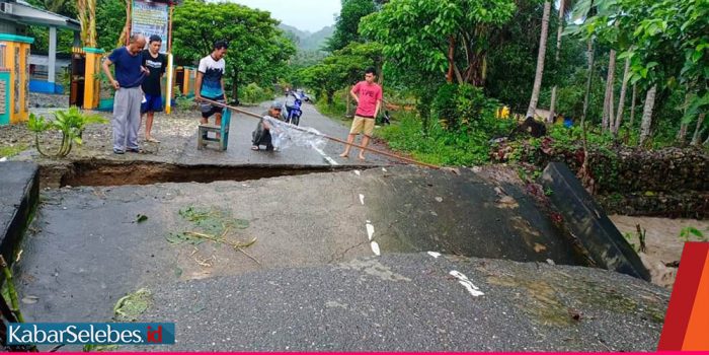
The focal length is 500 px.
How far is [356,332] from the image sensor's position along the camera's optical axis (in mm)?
3209

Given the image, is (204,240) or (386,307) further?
(204,240)

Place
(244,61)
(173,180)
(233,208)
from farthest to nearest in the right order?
(244,61), (173,180), (233,208)

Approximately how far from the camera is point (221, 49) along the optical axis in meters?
7.42

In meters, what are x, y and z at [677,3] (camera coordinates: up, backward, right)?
(1.50, -4.35, 2.78)

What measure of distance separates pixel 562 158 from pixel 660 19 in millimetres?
5792

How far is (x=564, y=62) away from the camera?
49.3 ft

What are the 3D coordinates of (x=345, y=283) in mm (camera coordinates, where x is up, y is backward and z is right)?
(-816, -3893, -66)

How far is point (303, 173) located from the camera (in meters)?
7.31

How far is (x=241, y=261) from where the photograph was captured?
170 inches

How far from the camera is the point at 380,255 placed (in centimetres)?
477

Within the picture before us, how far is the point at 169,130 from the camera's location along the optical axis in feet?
31.7

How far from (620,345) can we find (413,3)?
26.4ft

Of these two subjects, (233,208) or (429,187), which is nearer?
(233,208)

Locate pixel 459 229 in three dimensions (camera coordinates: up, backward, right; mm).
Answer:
(-618, -5980, 1242)

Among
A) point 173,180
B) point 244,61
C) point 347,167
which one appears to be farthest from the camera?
point 244,61

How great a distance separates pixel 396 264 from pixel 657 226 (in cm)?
874

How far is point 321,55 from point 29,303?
2330 inches

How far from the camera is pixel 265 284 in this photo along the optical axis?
12.3 feet

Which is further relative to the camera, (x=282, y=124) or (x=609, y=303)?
(x=282, y=124)

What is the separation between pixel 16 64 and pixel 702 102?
32.3ft

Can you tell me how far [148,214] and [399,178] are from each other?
135 inches

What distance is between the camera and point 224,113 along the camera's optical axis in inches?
300
